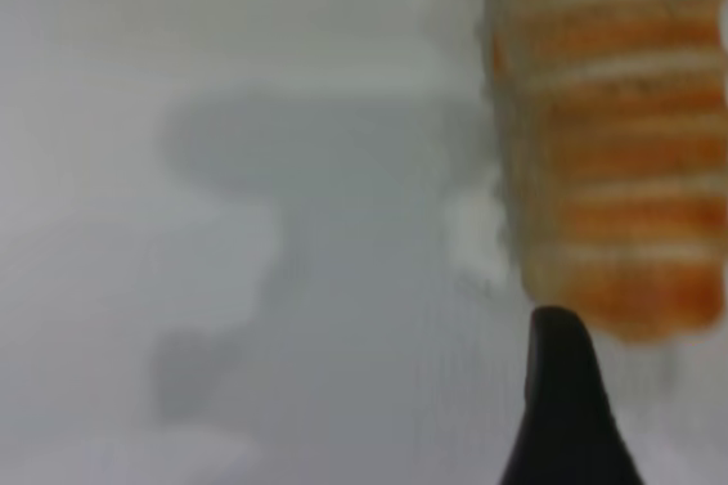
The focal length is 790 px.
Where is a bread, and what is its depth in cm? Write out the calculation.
Position in the image: (612, 99)
Edge pixels: (494, 111), (727, 92)
Size in pixels = sqrt((727 - 494)**2 + (111 - 92)**2) = 234 px
Real size ~ 6.5 cm
Distance = focal length * real size / size in pixels = 790 * 6.5 / 234 = 21.9 cm
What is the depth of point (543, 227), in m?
0.212
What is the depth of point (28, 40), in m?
0.228
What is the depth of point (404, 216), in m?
0.239
